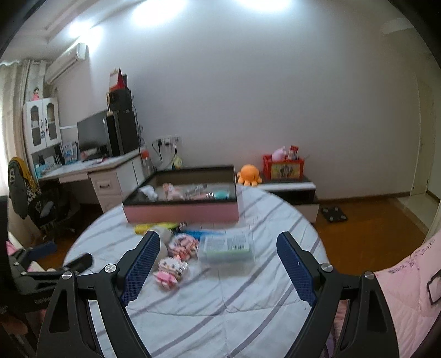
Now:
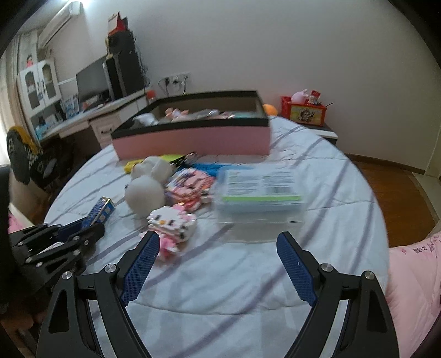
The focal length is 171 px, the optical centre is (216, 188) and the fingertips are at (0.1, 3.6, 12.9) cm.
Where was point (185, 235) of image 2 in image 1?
[182, 273]
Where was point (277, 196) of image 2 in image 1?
[236, 251]
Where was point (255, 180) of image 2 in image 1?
[223, 242]
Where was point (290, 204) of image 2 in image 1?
[245, 255]
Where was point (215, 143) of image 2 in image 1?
[199, 215]
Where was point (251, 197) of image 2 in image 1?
[220, 251]
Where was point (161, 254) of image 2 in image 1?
[166, 284]
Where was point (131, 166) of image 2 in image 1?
[141, 229]
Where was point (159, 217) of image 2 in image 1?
[165, 263]
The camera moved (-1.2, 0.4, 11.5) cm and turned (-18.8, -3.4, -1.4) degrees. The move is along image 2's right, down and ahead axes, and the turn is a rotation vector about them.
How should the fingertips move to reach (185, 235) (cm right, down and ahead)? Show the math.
Same point in image 1: (182, 273)
Lens distortion: too large to triangulate
Depth ~ 14.4 cm
Right of the camera ~ -2.7 cm
Down from the camera ~ 4.1 cm
Offset = (right, down, depth) - fingertips = (-2.7, 4.1, 14.4) - (0.1, 3.6, 12.9) = (-2.8, 0.5, 1.5) cm
Between the fingers? maybe
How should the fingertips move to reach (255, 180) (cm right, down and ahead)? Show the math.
Same point in image 1: (223, 242)
Lens distortion: small
Corrected for the turn = (223, 242) rotated by (18.8, 3.4, 1.4) degrees = (232, 185)
Disparity in x = 232 - 255 = -23 px
Pixels from centre = 232 - 216 = 16 px
Depth = (focal length * move right - pixels from centre * move ahead) / disparity = (171 * (-1.2) - 16 * 11.5) / (-23) = (-205.2 - 184) / (-23) = -389.2 / (-23) = 16.9 cm
Right of the camera = (x - centre x) * depth / focal length = (255 - 216) * 16.9 / 171 = 3.9 cm
Down from the camera = (y - centre y) * depth / focal length = (180 - 188) * 16.9 / 171 = -0.8 cm
Offset = (right, down, depth) - fingertips = (3.9, -0.8, 16.9) - (0.1, 3.6, 12.9) = (3.8, -4.4, 4.0) cm
Between the fingers? no
